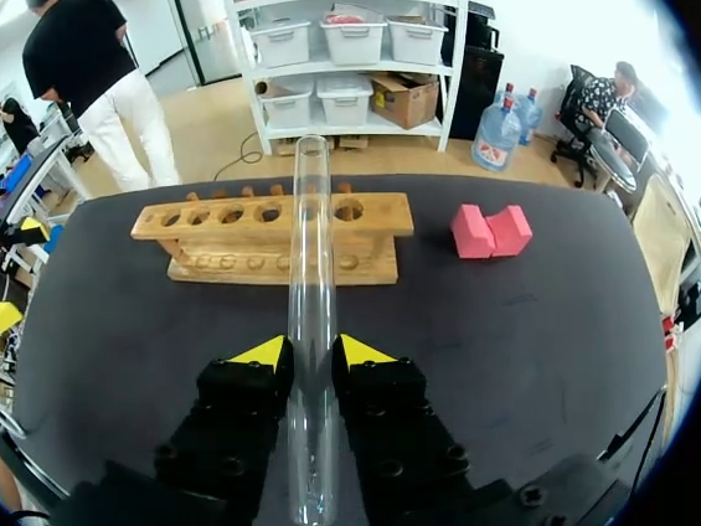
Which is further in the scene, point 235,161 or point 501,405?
point 235,161

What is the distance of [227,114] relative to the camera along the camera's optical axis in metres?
1.891

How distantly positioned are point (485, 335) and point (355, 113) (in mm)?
1430

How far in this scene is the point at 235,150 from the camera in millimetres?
1596

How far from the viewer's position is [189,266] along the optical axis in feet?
0.782

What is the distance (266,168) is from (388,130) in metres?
0.788

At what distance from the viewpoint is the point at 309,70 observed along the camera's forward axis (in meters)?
1.051

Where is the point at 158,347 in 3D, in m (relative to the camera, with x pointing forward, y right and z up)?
(0.205, -0.192, -0.092)

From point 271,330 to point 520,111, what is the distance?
2131 mm

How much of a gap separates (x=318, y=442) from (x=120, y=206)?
0.451 metres

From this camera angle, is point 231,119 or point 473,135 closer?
point 473,135

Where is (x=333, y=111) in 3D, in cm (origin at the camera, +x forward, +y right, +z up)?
(129.7, -8.0, 85.2)

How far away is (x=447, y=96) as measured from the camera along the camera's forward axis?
122.2cm

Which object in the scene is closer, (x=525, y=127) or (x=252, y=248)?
(x=252, y=248)

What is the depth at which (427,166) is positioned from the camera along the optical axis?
1469mm

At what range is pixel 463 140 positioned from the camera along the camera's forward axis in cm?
161.8

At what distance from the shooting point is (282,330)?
0.737ft

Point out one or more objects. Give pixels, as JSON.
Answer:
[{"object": "clear glass test tube", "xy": [309, 290]}, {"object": "light wooden rack", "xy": [218, 243]}]
